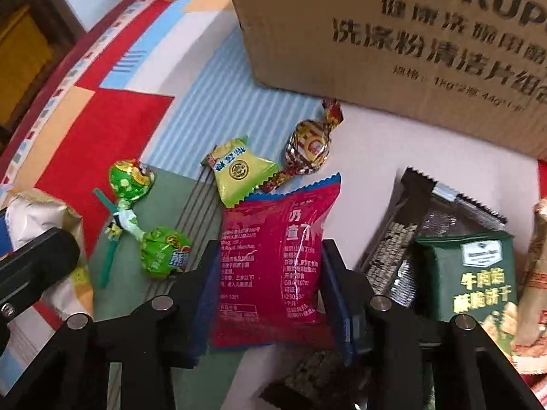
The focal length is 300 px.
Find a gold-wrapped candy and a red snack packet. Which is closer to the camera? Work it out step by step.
Gold-wrapped candy: at (309, 146), depth ~ 14.4 cm
Red snack packet: at (273, 222), depth ~ 10.3 cm
Comparison: 10.3 < 14.4
Closer: red snack packet
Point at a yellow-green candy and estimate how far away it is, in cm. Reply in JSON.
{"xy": [240, 172], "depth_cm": 14.6}
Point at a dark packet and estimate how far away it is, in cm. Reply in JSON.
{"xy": [409, 236], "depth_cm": 11.5}
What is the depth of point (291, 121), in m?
0.173
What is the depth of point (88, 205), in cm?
17.1
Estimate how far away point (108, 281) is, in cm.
14.4
